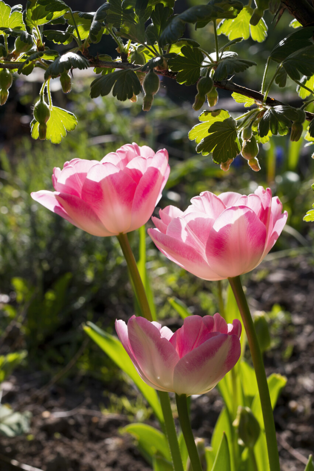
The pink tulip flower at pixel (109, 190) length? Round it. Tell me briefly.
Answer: Approximately 0.08 m.
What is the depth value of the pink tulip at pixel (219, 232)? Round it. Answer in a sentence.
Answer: I'd say 0.36 m.
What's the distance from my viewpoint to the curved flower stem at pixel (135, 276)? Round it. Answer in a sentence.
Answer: It's about 0.42 m away.
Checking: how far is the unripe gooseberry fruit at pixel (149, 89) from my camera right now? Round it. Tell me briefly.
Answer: Roughly 0.34 m from the viewpoint.
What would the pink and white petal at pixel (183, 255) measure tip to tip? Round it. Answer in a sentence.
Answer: I'd guess 0.05 m.
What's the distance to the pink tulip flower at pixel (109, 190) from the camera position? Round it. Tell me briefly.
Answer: About 0.41 m from the camera.
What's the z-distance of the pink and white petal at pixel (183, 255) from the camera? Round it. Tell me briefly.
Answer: Around 0.37 m.
